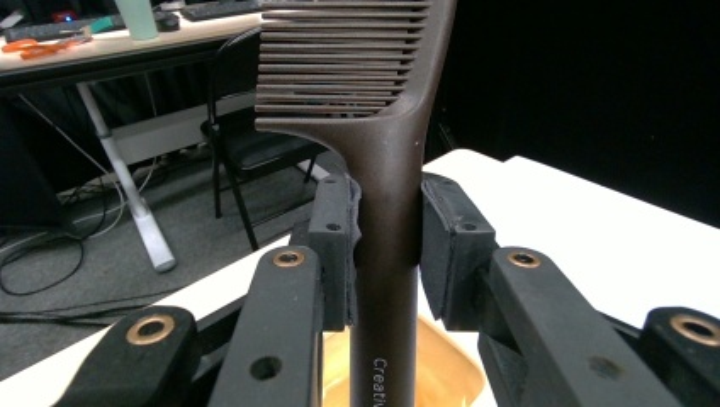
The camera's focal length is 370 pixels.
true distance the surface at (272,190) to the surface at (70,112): 0.830 m.
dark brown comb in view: Yes.
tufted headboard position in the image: Tufted headboard not visible.
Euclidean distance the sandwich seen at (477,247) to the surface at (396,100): Can't see any sandwich.
